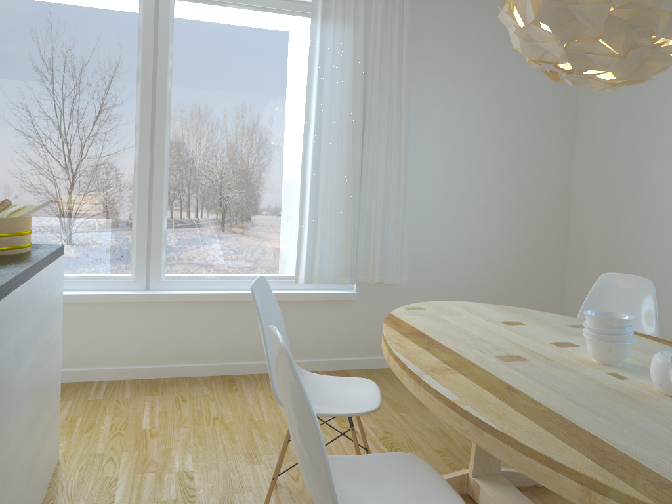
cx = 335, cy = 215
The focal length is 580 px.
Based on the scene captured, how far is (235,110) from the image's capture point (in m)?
3.79

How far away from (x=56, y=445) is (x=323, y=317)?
6.09ft

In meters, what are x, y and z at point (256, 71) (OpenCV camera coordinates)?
(-0.52, -0.94, 3.81)

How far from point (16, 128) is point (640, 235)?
3946 millimetres

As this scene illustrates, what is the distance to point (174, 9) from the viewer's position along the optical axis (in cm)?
364

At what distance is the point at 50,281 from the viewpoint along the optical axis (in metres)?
2.23

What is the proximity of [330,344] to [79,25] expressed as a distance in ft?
8.42

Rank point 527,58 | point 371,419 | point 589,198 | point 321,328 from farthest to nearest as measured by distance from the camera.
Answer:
point 589,198, point 321,328, point 371,419, point 527,58

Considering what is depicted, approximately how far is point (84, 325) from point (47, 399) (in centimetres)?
133

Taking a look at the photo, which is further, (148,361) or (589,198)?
(589,198)

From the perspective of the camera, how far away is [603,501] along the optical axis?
3.57 feet

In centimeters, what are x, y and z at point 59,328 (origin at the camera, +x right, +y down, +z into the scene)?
(-117, 48, 246)

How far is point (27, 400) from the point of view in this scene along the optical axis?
192 centimetres

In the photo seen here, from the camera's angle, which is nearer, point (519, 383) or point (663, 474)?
point (663, 474)

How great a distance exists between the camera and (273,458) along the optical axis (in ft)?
8.73

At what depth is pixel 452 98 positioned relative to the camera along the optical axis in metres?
4.11

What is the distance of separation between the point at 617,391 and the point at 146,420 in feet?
7.62

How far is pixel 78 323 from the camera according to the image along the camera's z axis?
11.5 ft

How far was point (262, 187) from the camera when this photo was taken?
152 inches

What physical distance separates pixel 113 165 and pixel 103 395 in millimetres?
1371

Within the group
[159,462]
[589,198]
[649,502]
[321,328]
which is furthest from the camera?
[589,198]

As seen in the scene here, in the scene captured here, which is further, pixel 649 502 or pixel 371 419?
pixel 371 419

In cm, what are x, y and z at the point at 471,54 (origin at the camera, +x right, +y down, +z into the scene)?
(96, -115, 413)
